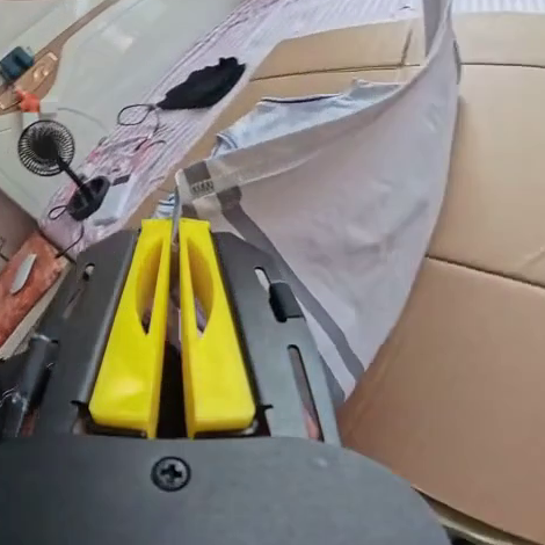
| est. distance the surface at 14,95 to the surface at 64,154 | 50.4 centimeters. |
| est. distance the surface at 11,200 to the surface at 424,423 | 172.1 centimeters. |
| est. distance the surface at 88,60 to the surface at 122,35 | 24.5 centimeters. |
| nearest pick (the surface at 11,200, the surface at 424,423) | The surface at 424,423. |
| depth reading for the surface at 64,154 | 93.6 centimeters. |
| depth reading for the surface at 122,35 | 123.1 centimeters. |
| lens-to-surface at 88,60 distance | 115.1 centimeters. |
